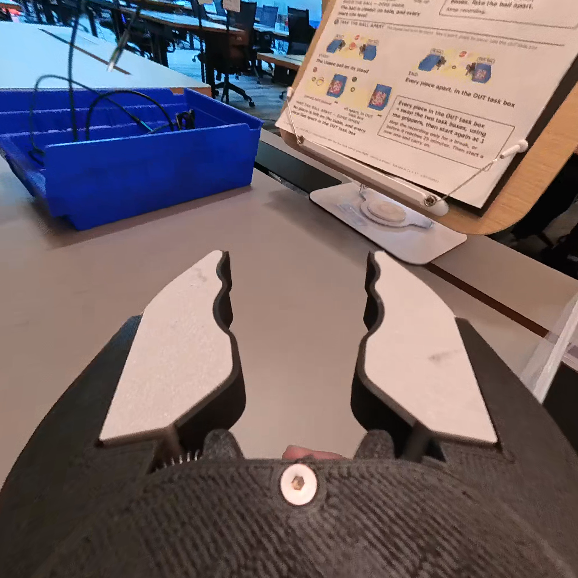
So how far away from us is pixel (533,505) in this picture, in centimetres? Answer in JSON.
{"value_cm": 5.2}

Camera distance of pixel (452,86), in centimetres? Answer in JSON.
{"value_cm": 29.9}

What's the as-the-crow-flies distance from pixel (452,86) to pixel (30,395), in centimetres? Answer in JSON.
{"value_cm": 45.8}

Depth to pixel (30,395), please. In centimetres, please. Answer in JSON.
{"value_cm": 22.3}

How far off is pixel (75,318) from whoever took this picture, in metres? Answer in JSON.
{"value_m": 0.274}

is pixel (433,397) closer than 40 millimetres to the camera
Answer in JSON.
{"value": false}

